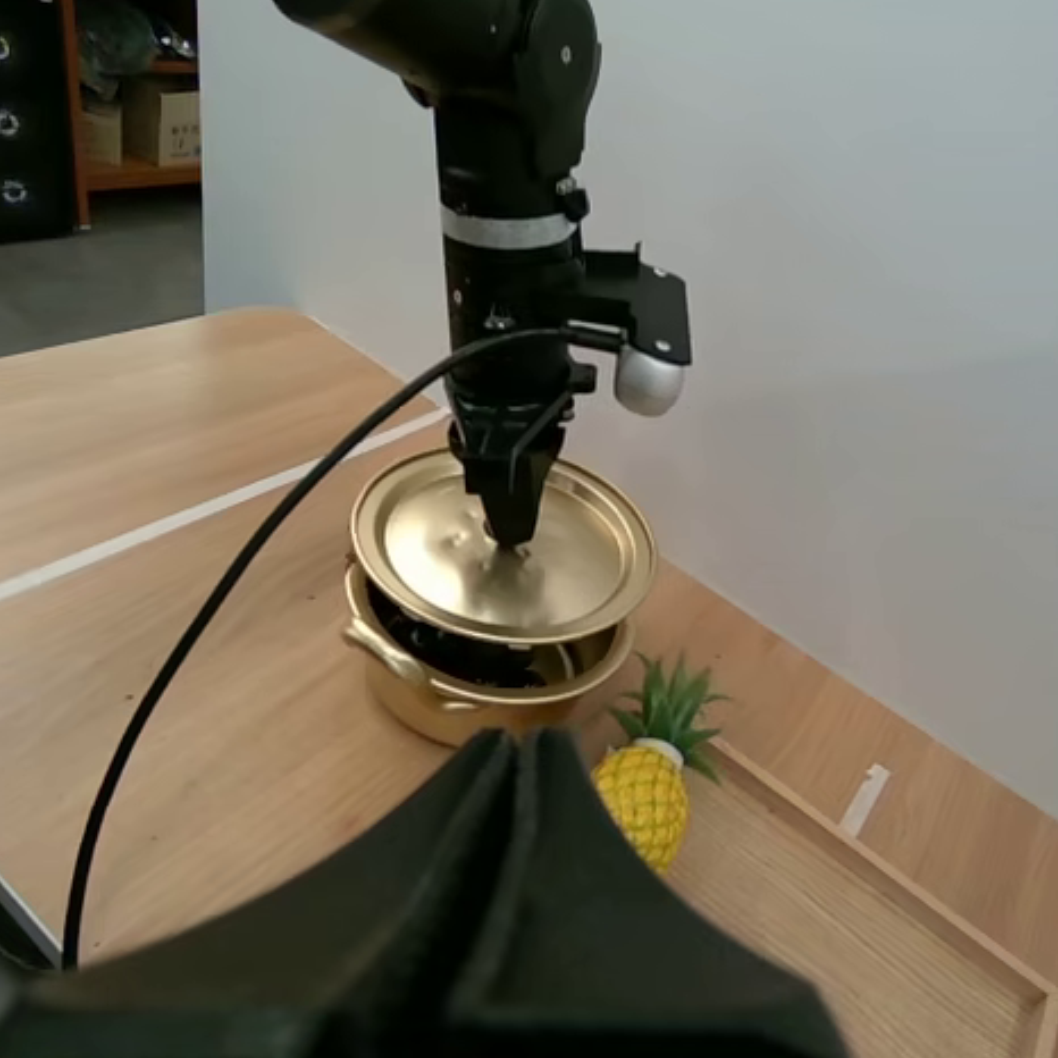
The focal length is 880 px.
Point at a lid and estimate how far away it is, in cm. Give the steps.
Location: (555, 589)
Endpoints: (353, 535), (653, 563)
Size in the image = √((653 − 353)² + (563 − 535)²) = 301 px
Physical size ≈ 16.7 cm
Depth = focal length × physical size / size in the image = 880 × 16.7 / 301 = 48.8 cm
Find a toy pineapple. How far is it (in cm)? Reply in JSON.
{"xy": [641, 777], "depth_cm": 42.9}
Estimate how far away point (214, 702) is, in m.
0.470
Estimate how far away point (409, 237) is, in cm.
71.5
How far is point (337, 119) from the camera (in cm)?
71.0
